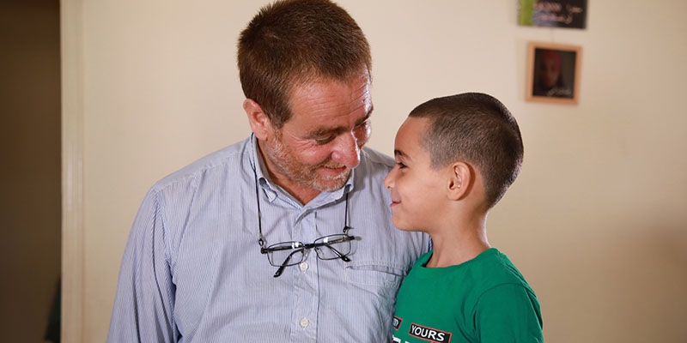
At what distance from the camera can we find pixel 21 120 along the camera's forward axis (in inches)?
142

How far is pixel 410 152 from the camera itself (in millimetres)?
1498

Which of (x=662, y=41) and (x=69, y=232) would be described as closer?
(x=69, y=232)

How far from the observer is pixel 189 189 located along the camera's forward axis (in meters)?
1.50

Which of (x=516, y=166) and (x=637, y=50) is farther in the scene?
(x=637, y=50)

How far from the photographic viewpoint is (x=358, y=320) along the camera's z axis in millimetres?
1450

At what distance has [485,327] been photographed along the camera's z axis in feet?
4.16

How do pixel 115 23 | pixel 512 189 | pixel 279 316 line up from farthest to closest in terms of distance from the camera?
pixel 512 189
pixel 115 23
pixel 279 316

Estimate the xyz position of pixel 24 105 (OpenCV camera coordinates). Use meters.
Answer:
(-1.78, -0.37, 3.62)

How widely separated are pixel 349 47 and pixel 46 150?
2.89 metres

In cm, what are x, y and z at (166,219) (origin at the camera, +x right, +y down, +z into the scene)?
(-40, 11, 147)

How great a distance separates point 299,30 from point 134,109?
1.25 metres

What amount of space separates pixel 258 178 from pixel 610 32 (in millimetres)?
2110

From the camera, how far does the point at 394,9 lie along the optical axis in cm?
270

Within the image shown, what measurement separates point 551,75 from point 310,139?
177cm

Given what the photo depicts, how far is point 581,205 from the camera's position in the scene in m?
2.96

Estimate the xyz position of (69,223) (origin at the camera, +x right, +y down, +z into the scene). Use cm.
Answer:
(-104, 20, 245)

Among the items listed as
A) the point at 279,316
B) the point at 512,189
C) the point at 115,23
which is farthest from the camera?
the point at 512,189

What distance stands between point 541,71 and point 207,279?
6.43 feet

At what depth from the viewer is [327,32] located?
141 centimetres

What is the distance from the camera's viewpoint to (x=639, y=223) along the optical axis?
3.02 m

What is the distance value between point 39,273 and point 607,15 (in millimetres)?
3329
